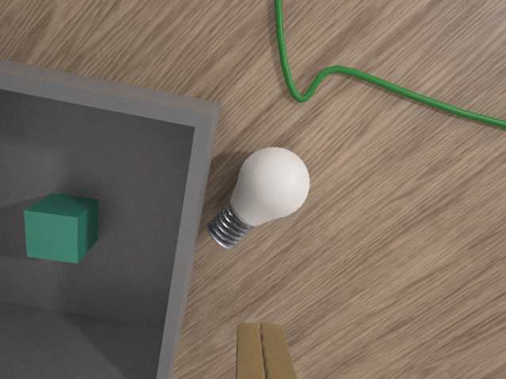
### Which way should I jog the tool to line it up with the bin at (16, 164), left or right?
left

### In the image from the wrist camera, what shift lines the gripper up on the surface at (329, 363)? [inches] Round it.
right 3 inches, down 7 inches

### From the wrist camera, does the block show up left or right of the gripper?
left

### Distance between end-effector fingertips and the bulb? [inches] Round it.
4 inches

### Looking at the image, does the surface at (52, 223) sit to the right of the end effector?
no

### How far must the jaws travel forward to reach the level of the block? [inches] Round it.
5 inches

